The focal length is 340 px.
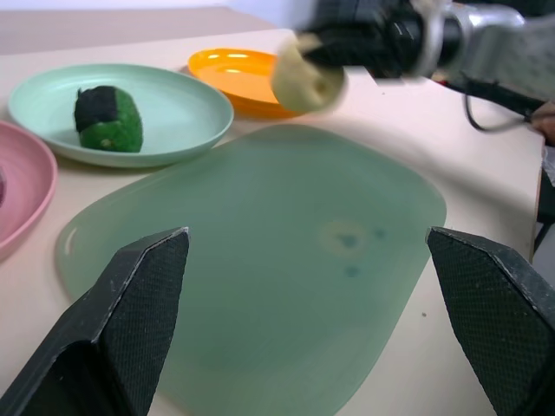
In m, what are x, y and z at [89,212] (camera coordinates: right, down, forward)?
(-0.126, 0.002, 0.229)

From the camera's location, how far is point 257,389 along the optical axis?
162 millimetres

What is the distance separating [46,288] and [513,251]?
0.689 ft

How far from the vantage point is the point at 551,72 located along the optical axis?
29.0 centimetres

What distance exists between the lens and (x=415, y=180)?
0.354 meters

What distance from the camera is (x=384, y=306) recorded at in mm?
218

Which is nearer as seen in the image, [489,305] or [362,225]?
[489,305]

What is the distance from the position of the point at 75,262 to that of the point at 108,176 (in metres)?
0.089

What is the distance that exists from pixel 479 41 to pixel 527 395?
0.340 meters

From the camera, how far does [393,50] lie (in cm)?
29.9

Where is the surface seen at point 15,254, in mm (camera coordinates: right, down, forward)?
(-151, 26, 194)

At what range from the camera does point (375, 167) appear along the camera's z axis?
14.10 inches

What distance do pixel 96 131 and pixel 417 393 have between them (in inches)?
10.72

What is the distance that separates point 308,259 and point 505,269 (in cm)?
17.1

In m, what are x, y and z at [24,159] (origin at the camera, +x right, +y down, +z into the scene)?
(-0.185, -0.037, 0.248)

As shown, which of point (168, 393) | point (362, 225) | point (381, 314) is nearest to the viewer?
point (168, 393)

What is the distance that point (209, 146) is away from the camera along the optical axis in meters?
0.313

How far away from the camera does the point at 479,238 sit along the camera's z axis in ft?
0.277

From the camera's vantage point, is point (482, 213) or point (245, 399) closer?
point (245, 399)

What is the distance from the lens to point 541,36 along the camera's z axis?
28.6 cm

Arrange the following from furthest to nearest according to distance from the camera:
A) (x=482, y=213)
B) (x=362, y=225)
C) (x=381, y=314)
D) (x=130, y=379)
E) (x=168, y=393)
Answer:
1. (x=482, y=213)
2. (x=362, y=225)
3. (x=381, y=314)
4. (x=168, y=393)
5. (x=130, y=379)

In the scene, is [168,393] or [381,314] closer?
[168,393]

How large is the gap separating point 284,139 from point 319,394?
0.858 feet
